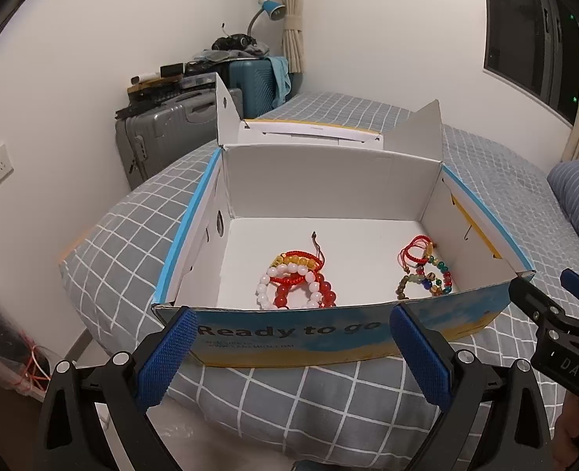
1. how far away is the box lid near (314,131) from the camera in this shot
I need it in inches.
The camera is 19.9 inches from the box lid near (314,131).
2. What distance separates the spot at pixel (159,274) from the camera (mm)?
I'd estimate 272 millimetres.
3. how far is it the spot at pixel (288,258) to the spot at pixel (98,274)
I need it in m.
Looks like 0.278 metres.
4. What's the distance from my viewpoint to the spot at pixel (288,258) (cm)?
29.3 centimetres or so.
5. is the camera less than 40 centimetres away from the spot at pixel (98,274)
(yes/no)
yes
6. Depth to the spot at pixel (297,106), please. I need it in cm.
97.3 centimetres, roughly.
